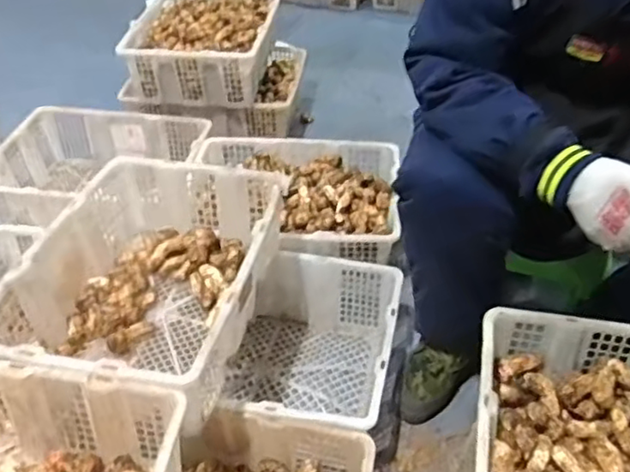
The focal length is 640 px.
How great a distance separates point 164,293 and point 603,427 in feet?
2.443

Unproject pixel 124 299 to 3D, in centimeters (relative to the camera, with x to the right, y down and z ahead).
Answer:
(-34.0, 11.3, 115.8)

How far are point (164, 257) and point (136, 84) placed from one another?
72.8 cm

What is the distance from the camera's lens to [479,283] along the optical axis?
3.405 ft

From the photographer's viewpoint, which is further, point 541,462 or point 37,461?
point 37,461

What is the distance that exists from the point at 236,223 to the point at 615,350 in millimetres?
694

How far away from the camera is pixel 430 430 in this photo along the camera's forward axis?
114.2cm

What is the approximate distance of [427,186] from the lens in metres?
0.883

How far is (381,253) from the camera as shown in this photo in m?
1.322

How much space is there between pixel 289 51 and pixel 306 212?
29.73 inches

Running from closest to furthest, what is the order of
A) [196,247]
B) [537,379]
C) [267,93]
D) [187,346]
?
[537,379] → [187,346] → [196,247] → [267,93]

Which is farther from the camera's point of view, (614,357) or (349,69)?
(349,69)

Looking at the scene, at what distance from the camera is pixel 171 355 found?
1059 millimetres

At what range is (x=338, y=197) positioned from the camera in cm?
145.7

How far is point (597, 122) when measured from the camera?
0.998 metres

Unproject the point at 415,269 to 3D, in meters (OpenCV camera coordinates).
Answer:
(0.166, 0.055, 1.059)

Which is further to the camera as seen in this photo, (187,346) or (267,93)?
(267,93)

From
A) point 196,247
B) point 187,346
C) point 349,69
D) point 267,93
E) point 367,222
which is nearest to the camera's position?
point 187,346

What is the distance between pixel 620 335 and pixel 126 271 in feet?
2.736

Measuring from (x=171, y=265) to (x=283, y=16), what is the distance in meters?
1.721

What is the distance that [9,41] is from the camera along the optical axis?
2.377 metres

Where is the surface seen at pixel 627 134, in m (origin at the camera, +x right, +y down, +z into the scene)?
(0.467, -0.151, 0.942)

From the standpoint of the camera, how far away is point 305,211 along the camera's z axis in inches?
57.24
